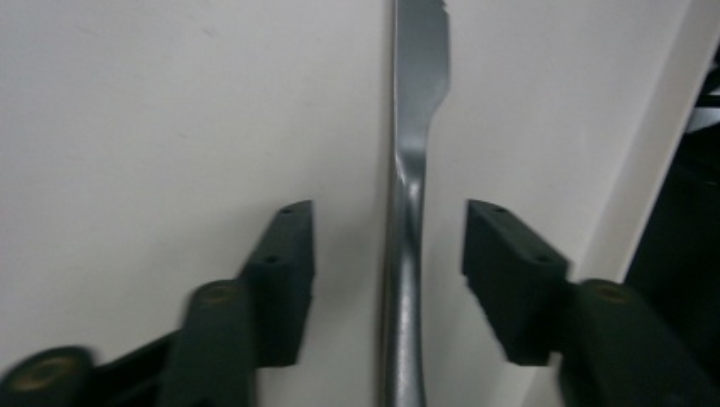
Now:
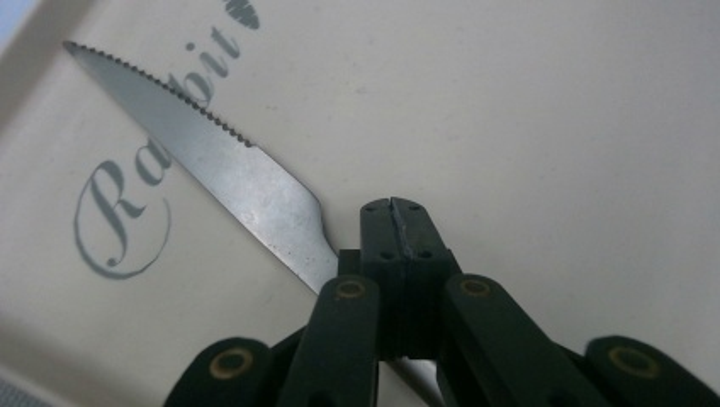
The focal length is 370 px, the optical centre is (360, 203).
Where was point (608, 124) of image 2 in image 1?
[455, 107]
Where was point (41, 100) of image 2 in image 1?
out of view
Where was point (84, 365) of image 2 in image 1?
out of view
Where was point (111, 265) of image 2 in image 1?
out of view
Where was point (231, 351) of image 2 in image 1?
on the gripper
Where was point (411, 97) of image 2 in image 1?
[265, 45]
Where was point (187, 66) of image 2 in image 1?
out of view
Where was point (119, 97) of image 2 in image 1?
out of view
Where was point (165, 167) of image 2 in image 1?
out of view
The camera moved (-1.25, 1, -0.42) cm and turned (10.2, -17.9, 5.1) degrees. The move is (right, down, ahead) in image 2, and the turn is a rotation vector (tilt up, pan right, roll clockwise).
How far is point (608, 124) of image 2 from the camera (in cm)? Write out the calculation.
Same point in image 1: (455, 107)
Lens distortion: small
Corrected for the turn = (455, 107) rotated by (-10.2, 17.9, -5.1) degrees = (580, 153)
Shift in y = 153 - 124 = 29 px
Pixels from centre = 153 - 203 = -50 px
Depth = (focal length * move down - pixels from centre * move ahead) / shift = (370 * 1 - (-50) * (-0.42)) / 29 = (370 - 21) / 29 = 349 / 29 = 12.0 cm
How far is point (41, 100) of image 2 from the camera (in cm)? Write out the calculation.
Same point in image 1: out of view, so can't triangulate
Estimated depth: about 11.9 cm
